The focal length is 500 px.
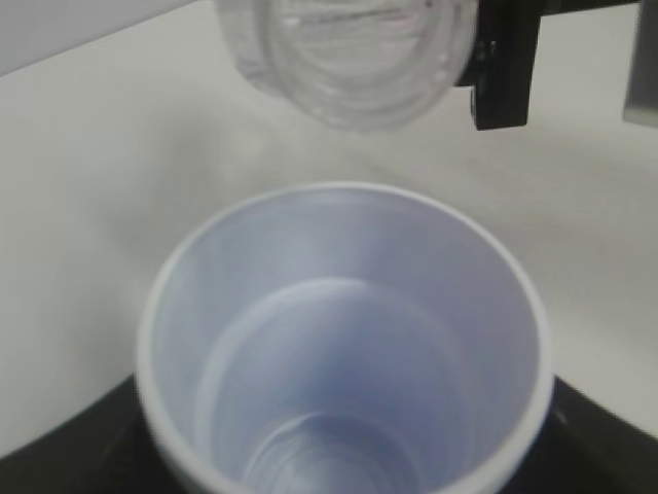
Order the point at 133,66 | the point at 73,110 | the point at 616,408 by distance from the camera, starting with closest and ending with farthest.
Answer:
1. the point at 616,408
2. the point at 73,110
3. the point at 133,66

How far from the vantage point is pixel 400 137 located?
1.129ft

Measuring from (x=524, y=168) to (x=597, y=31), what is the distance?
0.215 m

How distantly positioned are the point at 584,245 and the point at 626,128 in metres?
0.127

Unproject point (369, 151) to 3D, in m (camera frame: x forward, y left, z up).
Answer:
(0.333, -0.027, 0.052)

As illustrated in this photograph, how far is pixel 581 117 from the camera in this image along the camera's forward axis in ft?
1.194

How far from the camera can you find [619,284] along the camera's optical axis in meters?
0.266

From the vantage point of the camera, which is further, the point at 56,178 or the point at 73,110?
the point at 73,110

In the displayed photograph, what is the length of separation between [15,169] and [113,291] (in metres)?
0.122

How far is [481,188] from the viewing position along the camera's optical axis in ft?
1.024

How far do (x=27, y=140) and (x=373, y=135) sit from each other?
22.7 centimetres

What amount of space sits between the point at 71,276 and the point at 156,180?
7.7cm

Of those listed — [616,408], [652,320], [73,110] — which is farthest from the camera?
[73,110]

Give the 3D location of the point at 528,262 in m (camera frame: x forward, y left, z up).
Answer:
(0.274, -0.108, -0.018)

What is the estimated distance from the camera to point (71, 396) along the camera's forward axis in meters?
0.219

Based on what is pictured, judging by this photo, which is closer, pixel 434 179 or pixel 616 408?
pixel 616 408

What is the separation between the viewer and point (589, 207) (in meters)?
0.304

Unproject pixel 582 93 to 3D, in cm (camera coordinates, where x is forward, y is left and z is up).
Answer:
(38.5, -19.1, 10.3)

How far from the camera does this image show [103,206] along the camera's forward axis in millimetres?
294

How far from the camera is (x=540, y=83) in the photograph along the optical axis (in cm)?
39.1

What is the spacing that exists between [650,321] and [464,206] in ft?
0.360

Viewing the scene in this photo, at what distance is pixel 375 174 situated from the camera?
1.047 feet

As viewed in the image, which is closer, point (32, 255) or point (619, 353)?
point (619, 353)
